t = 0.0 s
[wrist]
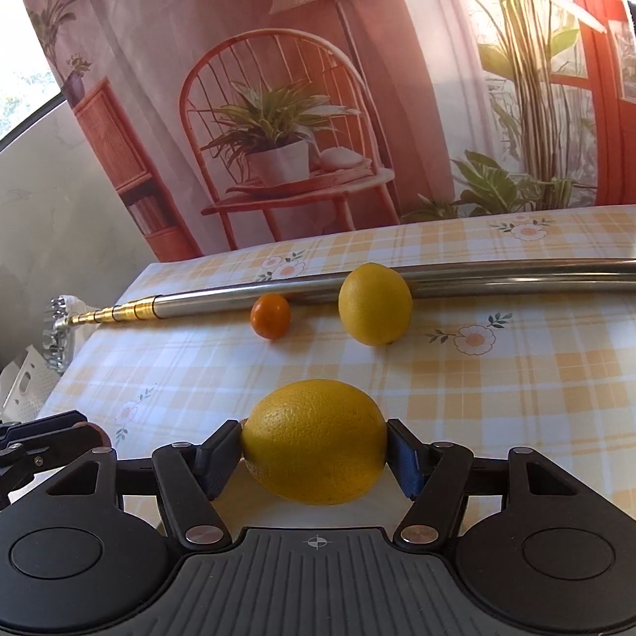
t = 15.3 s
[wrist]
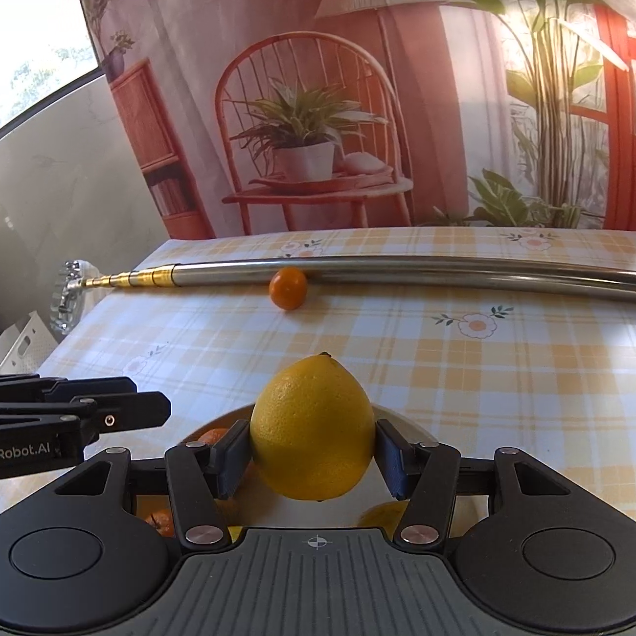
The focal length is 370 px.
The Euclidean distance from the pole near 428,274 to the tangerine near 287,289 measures 12.7 centimeters.
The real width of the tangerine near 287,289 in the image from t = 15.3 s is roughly 3.7 centimeters.
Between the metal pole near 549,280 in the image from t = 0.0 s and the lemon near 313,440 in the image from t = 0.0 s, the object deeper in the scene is the metal pole.
